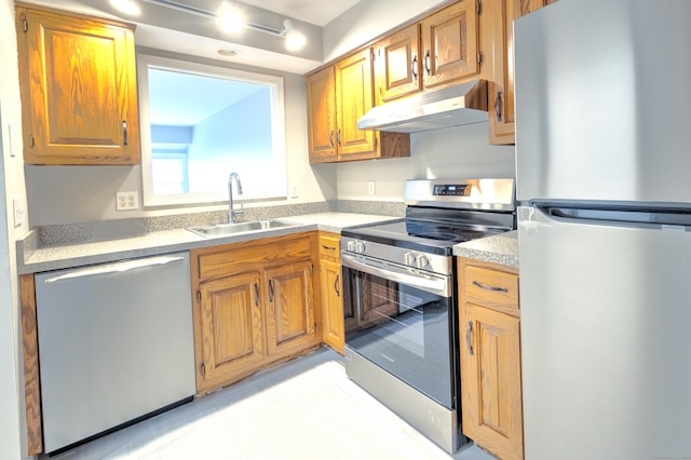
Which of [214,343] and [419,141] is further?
[419,141]

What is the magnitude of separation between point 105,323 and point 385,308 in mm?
1335

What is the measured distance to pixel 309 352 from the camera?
261 cm

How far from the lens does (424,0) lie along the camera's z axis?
200cm

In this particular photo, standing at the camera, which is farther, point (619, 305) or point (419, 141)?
point (419, 141)

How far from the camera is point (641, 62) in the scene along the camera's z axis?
3.05ft

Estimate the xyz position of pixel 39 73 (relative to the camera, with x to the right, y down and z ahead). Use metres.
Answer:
(-1.45, -0.74, 1.82)

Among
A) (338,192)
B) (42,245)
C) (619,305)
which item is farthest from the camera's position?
(338,192)

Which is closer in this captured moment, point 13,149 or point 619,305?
point 619,305

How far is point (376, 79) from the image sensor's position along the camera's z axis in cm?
240

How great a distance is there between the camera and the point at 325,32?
9.08 ft

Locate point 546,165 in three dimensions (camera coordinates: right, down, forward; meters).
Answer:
(0.60, -0.19, 1.14)

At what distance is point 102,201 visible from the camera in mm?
2256

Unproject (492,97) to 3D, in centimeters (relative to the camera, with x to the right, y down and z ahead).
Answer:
(68, -61, 177)

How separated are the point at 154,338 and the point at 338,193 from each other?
189 centimetres

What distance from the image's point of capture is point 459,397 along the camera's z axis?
1634 millimetres

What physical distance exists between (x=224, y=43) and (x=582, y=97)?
82.7 inches

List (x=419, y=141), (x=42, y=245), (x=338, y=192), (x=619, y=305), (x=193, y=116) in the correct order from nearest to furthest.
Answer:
(x=619, y=305) < (x=42, y=245) < (x=419, y=141) < (x=338, y=192) < (x=193, y=116)

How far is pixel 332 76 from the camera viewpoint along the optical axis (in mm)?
2783

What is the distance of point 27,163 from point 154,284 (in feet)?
2.69

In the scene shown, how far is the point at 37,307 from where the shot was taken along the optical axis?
1.61 meters

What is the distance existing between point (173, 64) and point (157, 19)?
432mm

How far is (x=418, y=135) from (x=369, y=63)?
0.56 metres
